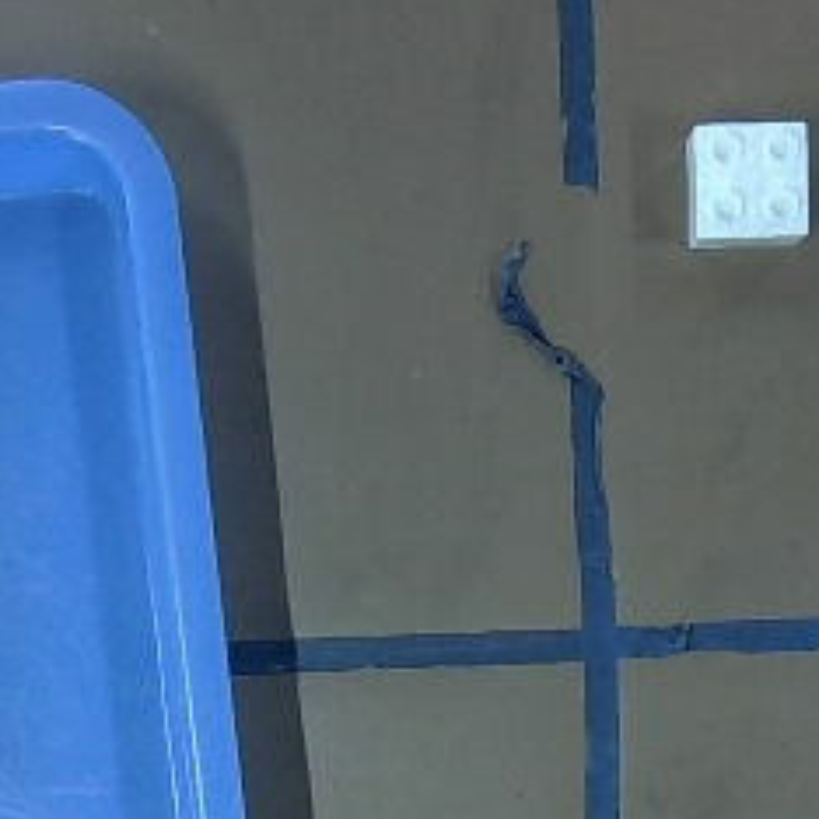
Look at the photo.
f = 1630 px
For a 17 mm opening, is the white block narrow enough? no
